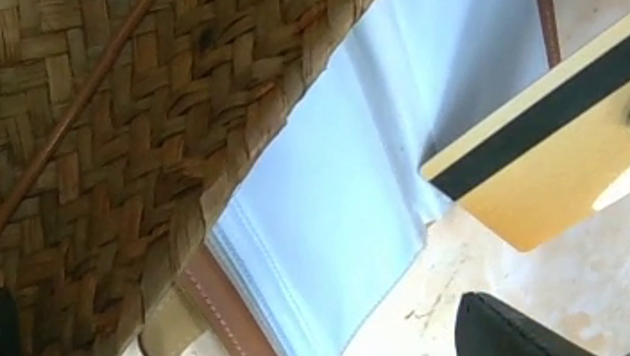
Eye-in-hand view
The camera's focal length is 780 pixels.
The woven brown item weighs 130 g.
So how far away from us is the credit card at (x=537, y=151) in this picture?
about 240 mm

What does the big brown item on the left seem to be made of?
Woven straw or dried plant fibre

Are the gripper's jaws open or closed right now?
Open

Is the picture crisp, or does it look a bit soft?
It looks a bit soft, with fine details slightly blurred.

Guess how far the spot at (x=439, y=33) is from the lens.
about 232 mm

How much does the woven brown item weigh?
The woven brown item weighs 130 g.

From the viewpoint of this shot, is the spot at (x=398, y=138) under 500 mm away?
yes

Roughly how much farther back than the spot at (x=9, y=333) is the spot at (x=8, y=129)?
about 28 mm

